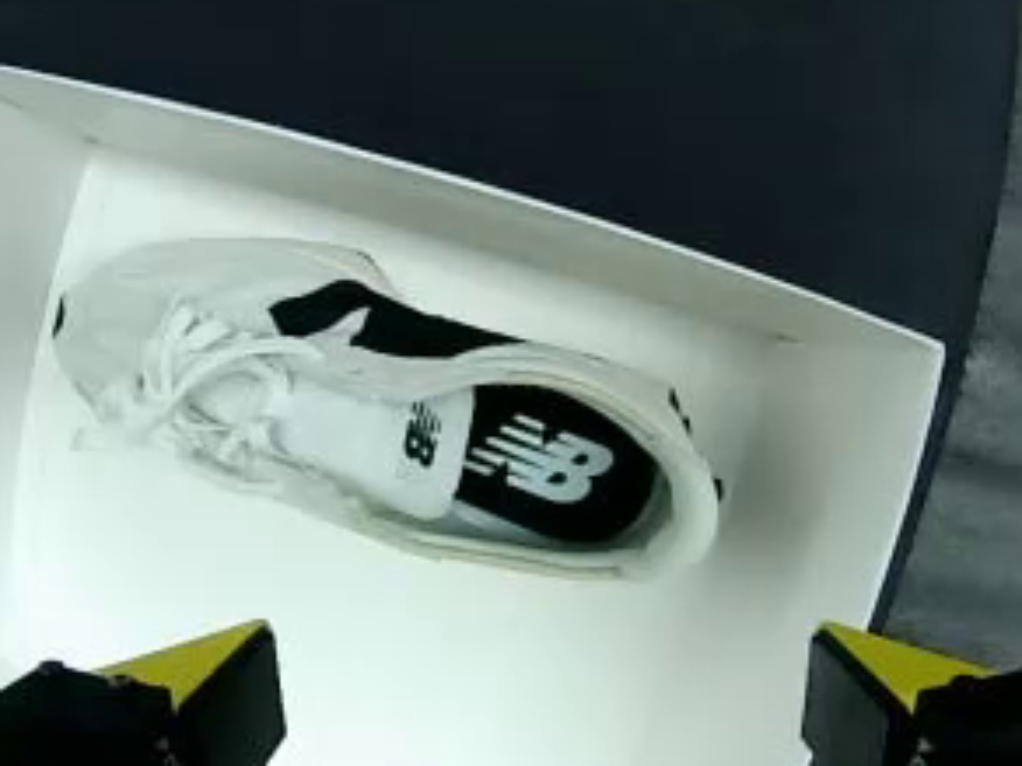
Which direction should the black insole be nudged, left or right, to bring it sideways toward the shoe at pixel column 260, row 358 in the picture? Answer: left
Approaching the tongue to sweep it apart from the black insole: come at it from the left or right, in camera terms? Answer: right
Which vertical line of a 3x3 composition grid lies farther from the shoe: left or right? Answer: right
